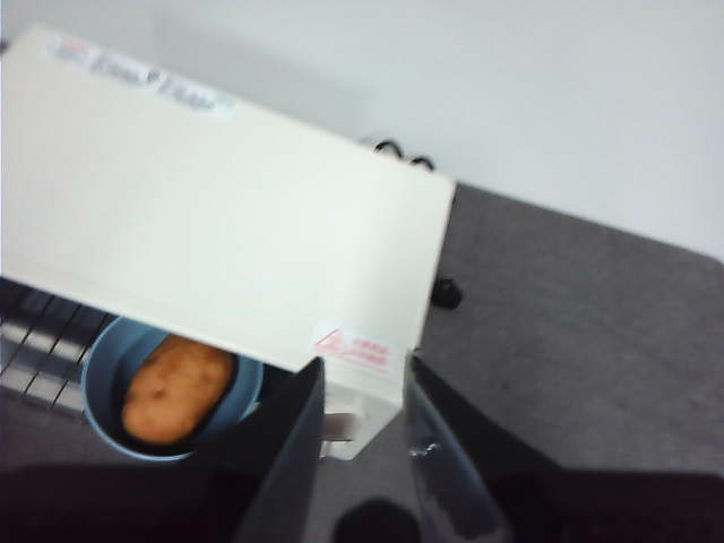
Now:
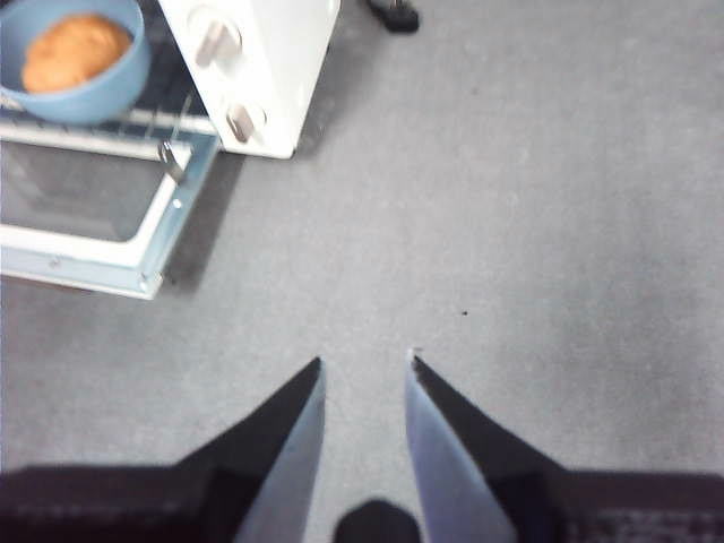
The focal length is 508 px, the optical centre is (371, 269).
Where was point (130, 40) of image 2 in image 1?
[235, 362]
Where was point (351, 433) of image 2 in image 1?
out of view
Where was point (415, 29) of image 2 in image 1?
[455, 307]
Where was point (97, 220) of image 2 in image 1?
hidden
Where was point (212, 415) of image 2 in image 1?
out of view
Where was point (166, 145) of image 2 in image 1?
hidden
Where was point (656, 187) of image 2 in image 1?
hidden
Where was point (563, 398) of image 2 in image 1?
out of view
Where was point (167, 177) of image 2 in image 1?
hidden
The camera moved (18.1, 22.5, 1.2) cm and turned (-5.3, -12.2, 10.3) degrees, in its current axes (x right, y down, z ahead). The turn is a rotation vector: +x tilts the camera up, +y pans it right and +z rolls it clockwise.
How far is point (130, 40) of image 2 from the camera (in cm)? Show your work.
Match in image 1: (235, 362)
Lens distortion: small
Corrected for the turn = (235, 362) rotated by (5.3, 12.2, -10.3) degrees = (361, 324)
Shift in y = 324 - 40 = 284 px
Pixels from centre = 324 - 269 = 55 px
Depth = (focal length * move down - pixels from centre * move ahead) / shift = (508 * 22.5 - 55 * 1.2) / 284 = (11430 - 66) / 284 = 11364 / 284 = 40.0 cm
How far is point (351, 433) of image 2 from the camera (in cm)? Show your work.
Match in image 1: out of view, so can't triangulate
Depth by eye ≈ 37.6 cm
